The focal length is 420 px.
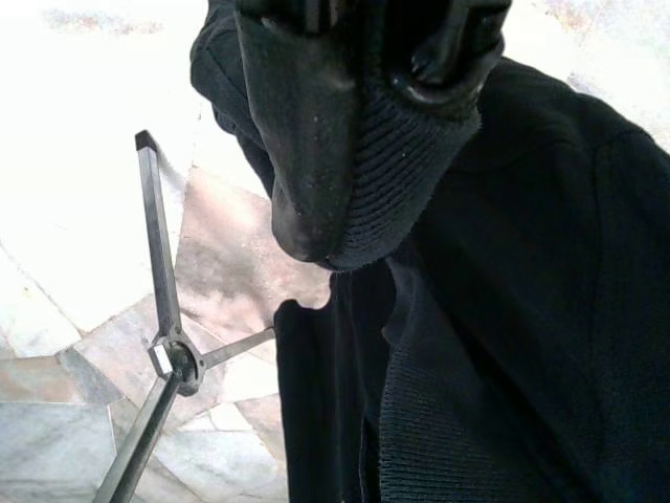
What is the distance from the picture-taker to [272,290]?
0.831m

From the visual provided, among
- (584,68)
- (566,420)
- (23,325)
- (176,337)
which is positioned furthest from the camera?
(23,325)

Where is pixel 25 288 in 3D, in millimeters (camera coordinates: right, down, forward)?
(-604, 56, 812)

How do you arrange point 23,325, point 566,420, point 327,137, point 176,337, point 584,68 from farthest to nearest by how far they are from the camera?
point 23,325, point 584,68, point 176,337, point 566,420, point 327,137

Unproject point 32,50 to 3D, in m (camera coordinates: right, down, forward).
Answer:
(-0.440, -0.306, 0.607)

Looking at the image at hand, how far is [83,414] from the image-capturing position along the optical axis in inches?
38.58

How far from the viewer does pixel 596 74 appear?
2.170 ft

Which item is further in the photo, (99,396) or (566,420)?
(99,396)

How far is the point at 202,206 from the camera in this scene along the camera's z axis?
2.421 ft

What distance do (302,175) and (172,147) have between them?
69.8 centimetres

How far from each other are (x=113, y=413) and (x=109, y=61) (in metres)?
0.776

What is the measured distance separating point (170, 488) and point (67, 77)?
1.036 metres

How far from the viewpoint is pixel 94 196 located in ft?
2.376

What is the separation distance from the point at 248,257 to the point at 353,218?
74.3 centimetres

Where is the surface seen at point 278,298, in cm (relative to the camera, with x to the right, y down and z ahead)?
(-11.1, 7.6, 84.0)

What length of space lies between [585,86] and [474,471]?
2.499ft

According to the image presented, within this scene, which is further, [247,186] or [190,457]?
[190,457]

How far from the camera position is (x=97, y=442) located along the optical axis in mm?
1030

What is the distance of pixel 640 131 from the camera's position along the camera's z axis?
0.122 m

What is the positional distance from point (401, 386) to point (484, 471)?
25 mm

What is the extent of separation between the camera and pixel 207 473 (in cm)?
110.9

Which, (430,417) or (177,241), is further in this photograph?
(177,241)

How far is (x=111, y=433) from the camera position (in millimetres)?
1017
